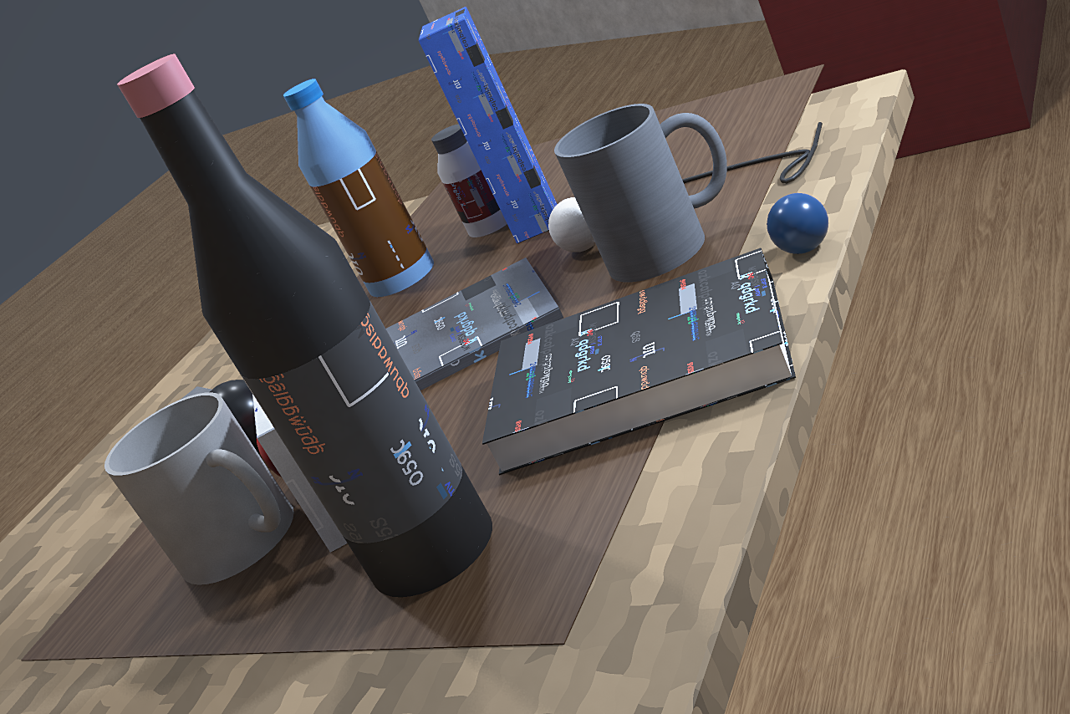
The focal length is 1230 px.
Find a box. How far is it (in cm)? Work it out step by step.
Location: (488, 123)
Opposite edges: (440, 19), (539, 233)
Size in pixels = sqrt((539 - 440)^2 + (233 - 19)^2) = 236 px
True size ≈ 19.3 cm
Distance = focal length * true size / size in pixels = 1230 * 19.3 / 236 = 100.6 cm
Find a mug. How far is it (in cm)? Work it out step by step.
Location: (638, 189)
Opposite edges: (620, 107), (688, 258)
Size in pixels = sqrt((688 - 620)^2 + (258 - 107)^2) = 166 px
True size ≈ 12.2 cm
Distance = focal length * true size / size in pixels = 1230 * 12.2 / 166 = 90.4 cm
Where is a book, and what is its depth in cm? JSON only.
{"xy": [473, 323], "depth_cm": 91.7}
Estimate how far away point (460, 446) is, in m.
0.786
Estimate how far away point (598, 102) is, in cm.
441.5
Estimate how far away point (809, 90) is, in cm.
105.6
